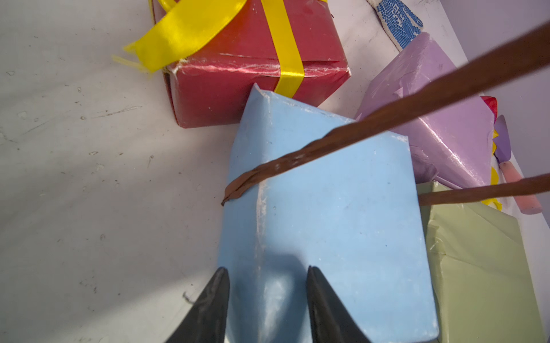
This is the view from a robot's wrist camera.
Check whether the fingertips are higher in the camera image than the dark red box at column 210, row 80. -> No
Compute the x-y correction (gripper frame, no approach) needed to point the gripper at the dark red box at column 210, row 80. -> Left by 1.4 inches / up by 3.2 inches
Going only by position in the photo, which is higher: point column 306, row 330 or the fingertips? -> The fingertips
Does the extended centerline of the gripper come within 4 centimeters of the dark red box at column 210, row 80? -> No
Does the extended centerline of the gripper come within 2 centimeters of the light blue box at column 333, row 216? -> No
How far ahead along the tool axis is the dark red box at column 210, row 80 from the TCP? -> 2.4 inches
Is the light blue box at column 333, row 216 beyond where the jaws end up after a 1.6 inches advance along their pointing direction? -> No
